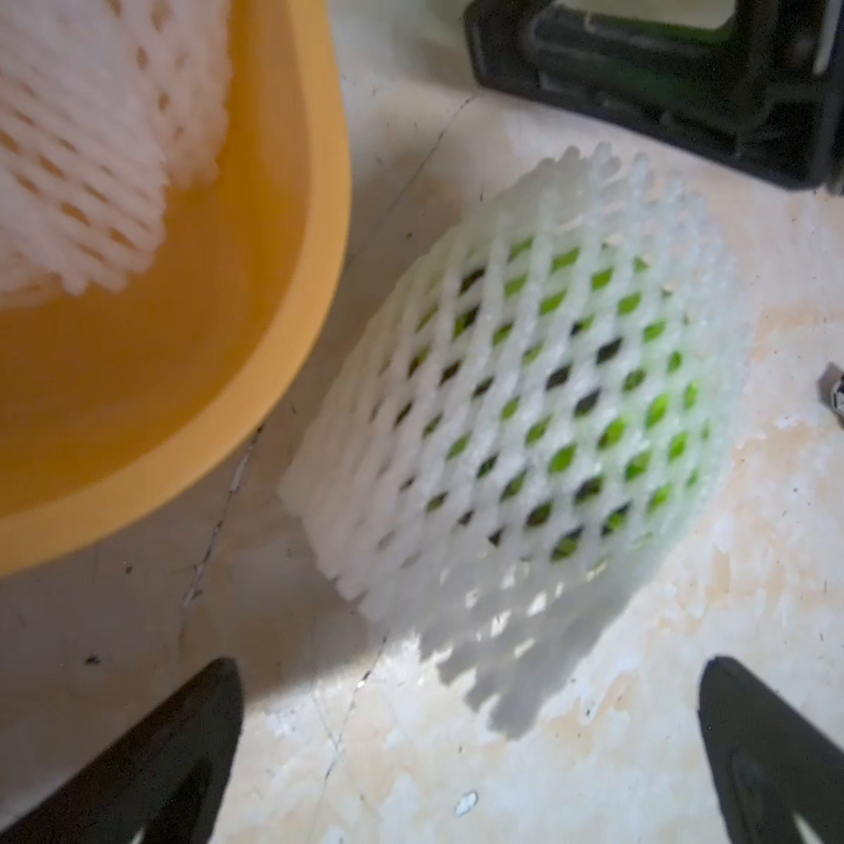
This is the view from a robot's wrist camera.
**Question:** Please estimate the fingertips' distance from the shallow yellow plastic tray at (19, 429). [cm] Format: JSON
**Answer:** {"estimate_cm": 10.6}

